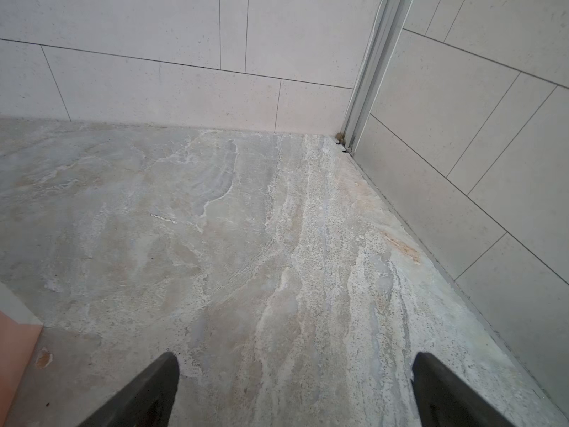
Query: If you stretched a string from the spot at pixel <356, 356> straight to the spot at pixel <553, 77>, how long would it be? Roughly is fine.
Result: 277 mm
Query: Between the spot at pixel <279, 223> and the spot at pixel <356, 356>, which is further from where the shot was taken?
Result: the spot at pixel <279, 223>
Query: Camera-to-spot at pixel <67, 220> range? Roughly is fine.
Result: 227 mm
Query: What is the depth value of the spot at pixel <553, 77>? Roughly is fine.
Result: 204 mm
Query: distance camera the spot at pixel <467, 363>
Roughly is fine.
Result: 186 mm
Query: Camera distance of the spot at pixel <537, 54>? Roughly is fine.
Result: 213 mm
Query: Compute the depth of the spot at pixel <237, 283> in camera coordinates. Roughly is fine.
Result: 207 mm
